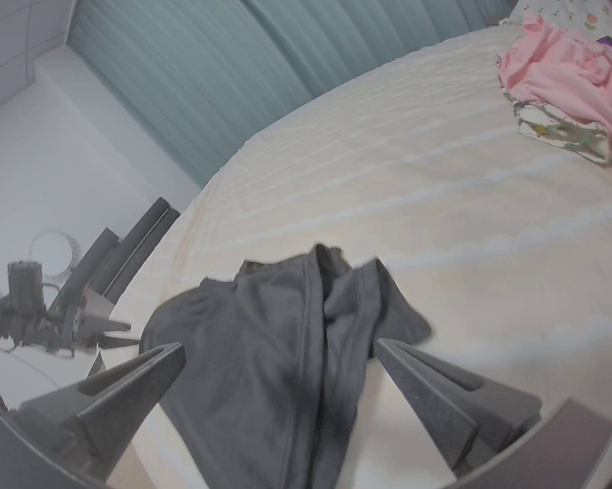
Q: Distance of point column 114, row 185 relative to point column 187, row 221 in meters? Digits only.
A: 1.91
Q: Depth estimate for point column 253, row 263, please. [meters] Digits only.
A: 0.25
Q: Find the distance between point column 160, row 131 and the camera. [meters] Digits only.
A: 1.73
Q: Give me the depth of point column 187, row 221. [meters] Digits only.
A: 0.64
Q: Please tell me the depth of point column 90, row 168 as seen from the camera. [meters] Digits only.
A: 1.36
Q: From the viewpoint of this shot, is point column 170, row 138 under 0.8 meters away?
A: No.
